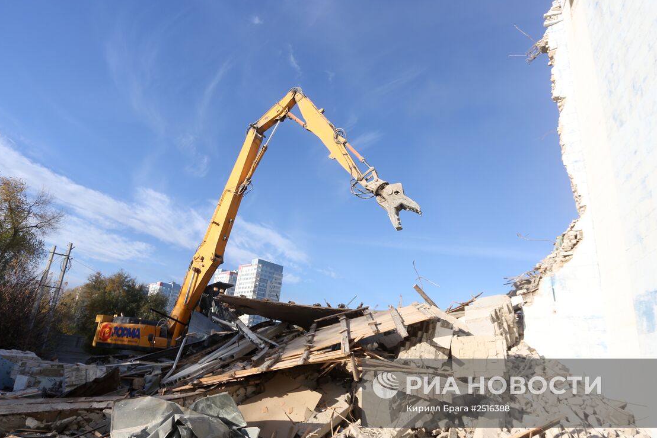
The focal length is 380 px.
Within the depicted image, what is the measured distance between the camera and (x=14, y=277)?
17.9 meters

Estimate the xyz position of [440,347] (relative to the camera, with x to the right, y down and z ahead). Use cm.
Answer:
(191, 218, 635)

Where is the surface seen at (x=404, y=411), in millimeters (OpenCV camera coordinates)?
(1149, 2848, 5627)

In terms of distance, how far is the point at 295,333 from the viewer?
29.9ft

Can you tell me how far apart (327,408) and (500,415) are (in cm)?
279

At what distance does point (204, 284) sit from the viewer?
10582mm

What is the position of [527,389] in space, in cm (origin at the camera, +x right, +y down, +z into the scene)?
(295, 253, 544)

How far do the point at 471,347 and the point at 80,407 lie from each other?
632cm

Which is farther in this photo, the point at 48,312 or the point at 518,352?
the point at 48,312

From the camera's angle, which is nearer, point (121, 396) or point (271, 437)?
point (271, 437)

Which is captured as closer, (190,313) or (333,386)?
(333,386)

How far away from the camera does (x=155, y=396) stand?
724cm

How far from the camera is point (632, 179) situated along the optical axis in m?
4.79

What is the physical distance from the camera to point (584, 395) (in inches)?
201

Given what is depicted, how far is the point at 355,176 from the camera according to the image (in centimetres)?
864

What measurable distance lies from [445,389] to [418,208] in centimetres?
316

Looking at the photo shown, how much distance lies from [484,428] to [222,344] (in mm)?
7064

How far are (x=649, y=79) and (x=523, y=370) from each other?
14.8ft

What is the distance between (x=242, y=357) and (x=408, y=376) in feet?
12.8

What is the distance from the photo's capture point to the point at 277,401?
675cm

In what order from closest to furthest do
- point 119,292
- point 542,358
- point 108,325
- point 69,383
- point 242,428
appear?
point 242,428 → point 542,358 → point 69,383 → point 108,325 → point 119,292

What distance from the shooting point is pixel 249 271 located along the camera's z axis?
73763mm

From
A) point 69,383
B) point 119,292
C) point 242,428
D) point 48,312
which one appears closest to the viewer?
point 242,428
